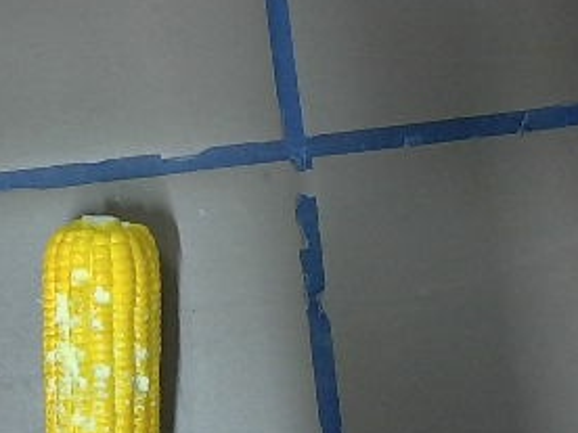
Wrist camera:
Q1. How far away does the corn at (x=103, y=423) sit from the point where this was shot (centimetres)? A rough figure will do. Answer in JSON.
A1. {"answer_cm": 41}

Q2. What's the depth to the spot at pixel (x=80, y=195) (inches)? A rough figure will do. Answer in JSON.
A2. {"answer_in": 18}

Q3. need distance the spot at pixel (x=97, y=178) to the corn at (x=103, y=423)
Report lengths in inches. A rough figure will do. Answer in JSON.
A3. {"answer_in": 4}

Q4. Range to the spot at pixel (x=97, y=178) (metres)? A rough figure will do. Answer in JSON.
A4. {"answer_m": 0.44}

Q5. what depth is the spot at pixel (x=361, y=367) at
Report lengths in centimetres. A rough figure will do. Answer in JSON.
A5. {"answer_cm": 45}

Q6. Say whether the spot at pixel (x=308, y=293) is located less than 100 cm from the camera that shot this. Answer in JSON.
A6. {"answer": true}

